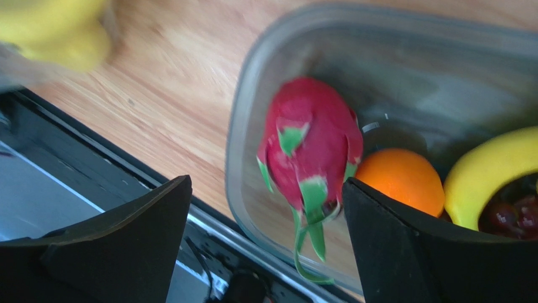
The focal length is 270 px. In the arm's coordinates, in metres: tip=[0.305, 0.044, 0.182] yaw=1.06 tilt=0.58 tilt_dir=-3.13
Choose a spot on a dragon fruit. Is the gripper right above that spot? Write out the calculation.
Dragon fruit: pixel (311, 144)
Going straight down, the gripper lands at: (294, 138)
Error right in the image ~ 0.013 m
Error up in the image ~ -0.005 m
Image right, in the arm's axes = (cos(yaw), sin(yaw)) = (cos(1.06), sin(1.06)) = (0.489, 0.872)
Image up, in the arm's axes = (-sin(yaw), cos(yaw)) = (-0.872, 0.489)
Move = error right * image right + error up * image up = 0.013 * (0.489, 0.872) + (-0.005) * (-0.872, 0.489) = (0.011, 0.009) m
Target = tip + move = (0.305, 0.044) + (0.011, 0.009) = (0.316, 0.053) m
Distance to move = sqrt(0.011**2 + 0.009**2) = 0.014 m
Lined up (within 0.02 m)? 0.014 < 0.02, so yes
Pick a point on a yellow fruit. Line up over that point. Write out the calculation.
Yellow fruit: pixel (501, 161)
Going straight down, the gripper lands at: (294, 138)
Error right in the image ~ 0.154 m
Error up in the image ~ -0.016 m
Image right, in the arm's axes = (cos(yaw), sin(yaw)) = (cos(1.06), sin(1.06)) = (0.489, 0.872)
Image up, in the arm's axes = (-sin(yaw), cos(yaw)) = (-0.872, 0.489)
Move = error right * image right + error up * image up = 0.154 * (0.489, 0.872) + (-0.016) * (-0.872, 0.489) = (0.089, 0.126) m
Target = tip + move = (0.305, 0.044) + (0.089, 0.126) = (0.394, 0.170) m
Distance to move = sqrt(0.089**2 + 0.126**2) = 0.154 m
Lined up before moving (within 0.02 m)? 0.154 >= 0.02, so no
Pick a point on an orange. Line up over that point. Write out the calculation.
Orange: pixel (396, 171)
Going straight down, the gripper lands at: (294, 138)
Error right in the image ~ 0.082 m
Error up in the image ~ -0.030 m
Image right, in the arm's axes = (cos(yaw), sin(yaw)) = (cos(1.06), sin(1.06)) = (0.489, 0.872)
Image up, in the arm's axes = (-sin(yaw), cos(yaw)) = (-0.872, 0.489)
Move = error right * image right + error up * image up = 0.082 * (0.489, 0.872) + (-0.030) * (-0.872, 0.489) = (0.066, 0.057) m
Target = tip + move = (0.305, 0.044) + (0.066, 0.057) = (0.371, 0.101) m
Distance to move = sqrt(0.066**2 + 0.057**2) = 0.087 m
Lined up before moving (within 0.02 m)? 0.087 >= 0.02, so no
